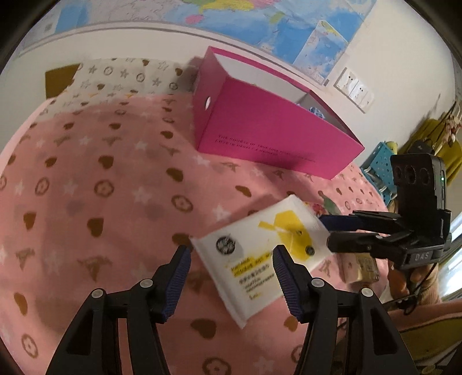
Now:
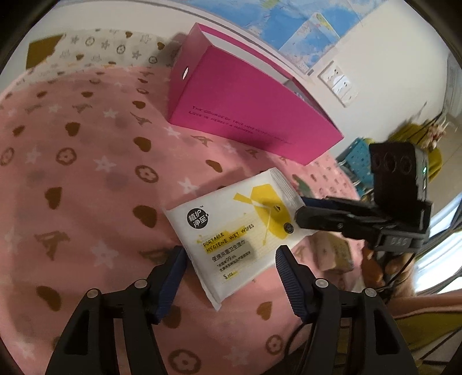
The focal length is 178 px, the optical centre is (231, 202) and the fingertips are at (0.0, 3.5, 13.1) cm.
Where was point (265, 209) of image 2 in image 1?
[287, 234]
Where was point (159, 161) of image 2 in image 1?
[192, 190]
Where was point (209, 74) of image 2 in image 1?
[231, 104]
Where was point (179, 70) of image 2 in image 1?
[200, 98]
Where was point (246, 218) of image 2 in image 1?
[270, 244]
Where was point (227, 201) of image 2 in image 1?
[253, 228]
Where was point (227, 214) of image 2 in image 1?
[252, 241]
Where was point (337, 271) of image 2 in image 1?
[363, 283]
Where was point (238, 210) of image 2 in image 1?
[262, 237]
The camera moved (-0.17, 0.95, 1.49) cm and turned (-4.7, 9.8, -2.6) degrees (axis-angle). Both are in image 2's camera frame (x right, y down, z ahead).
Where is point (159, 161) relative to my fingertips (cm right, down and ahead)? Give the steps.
In image 1: (192, 190)
Lens distortion: too large to triangulate
Estimated depth ≈ 15.2 cm
Right of the camera ≈ -6.7 cm
Down from the camera ≈ -3.9 cm
From the fingertips = (right, down, depth) − fingertips = (-6.7, -3.9, 15.2) − (0.0, 3.5, 13.1) = (-6.7, -7.4, 2.1) cm
Would the fingertips close on that exact spot? no
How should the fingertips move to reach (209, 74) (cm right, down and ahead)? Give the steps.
In image 1: (231, 104)
Lens distortion: too large to triangulate
Estimated depth ≈ 14.1 cm
Right of the camera ≈ -2.2 cm
Down from the camera ≈ -12.7 cm
From the fingertips = (right, down, depth) − fingertips = (-2.2, -12.7, 14.1) − (0.0, 3.5, 13.1) = (-2.2, -16.2, 1.0) cm
Would the fingertips close on that exact spot? no
